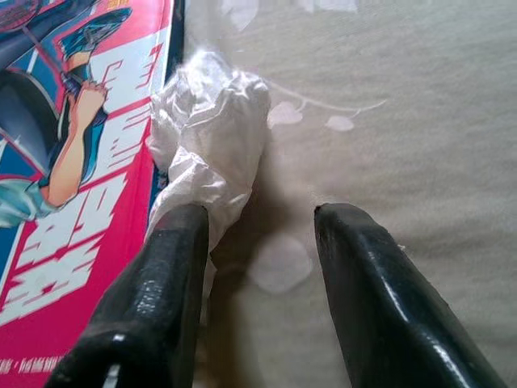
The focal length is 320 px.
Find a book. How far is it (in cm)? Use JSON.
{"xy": [73, 162], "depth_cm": 13.3}
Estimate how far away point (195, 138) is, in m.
0.112
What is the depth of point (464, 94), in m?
0.131
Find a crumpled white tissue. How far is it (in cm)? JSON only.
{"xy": [211, 130], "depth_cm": 10.9}
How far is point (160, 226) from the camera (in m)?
0.088
